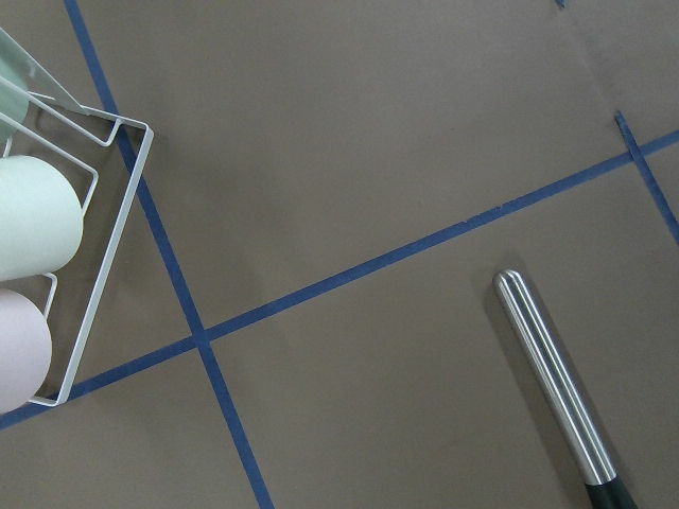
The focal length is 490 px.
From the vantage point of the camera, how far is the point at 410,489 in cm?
38.1

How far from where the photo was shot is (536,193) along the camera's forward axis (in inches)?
16.50

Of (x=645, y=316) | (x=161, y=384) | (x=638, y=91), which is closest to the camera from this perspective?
(x=161, y=384)

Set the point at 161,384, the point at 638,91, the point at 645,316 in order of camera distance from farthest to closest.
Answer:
the point at 638,91 > the point at 645,316 > the point at 161,384

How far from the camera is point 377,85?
0.424 metres

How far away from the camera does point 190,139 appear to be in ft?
1.339

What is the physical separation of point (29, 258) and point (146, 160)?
148 millimetres

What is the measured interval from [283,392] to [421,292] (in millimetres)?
136

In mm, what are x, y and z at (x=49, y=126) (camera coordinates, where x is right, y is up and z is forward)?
(-237, 107, 401)

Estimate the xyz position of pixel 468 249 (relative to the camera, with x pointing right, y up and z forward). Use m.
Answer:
(0.106, 0.006, 0.409)

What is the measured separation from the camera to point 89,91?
40.8 centimetres

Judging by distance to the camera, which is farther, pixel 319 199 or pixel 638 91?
pixel 638 91

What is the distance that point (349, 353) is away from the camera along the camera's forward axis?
0.392 metres

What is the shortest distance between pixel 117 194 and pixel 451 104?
28.9 cm

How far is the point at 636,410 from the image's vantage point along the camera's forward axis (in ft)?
1.306

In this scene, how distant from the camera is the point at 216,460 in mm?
376

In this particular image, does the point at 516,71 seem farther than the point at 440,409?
Yes

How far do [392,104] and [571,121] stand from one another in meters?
0.158

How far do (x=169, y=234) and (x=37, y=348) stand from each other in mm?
136

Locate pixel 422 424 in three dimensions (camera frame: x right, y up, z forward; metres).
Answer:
(0.065, -0.132, 0.388)

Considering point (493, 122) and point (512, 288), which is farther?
point (493, 122)

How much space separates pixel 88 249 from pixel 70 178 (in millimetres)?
60

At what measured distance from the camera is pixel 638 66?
0.441m
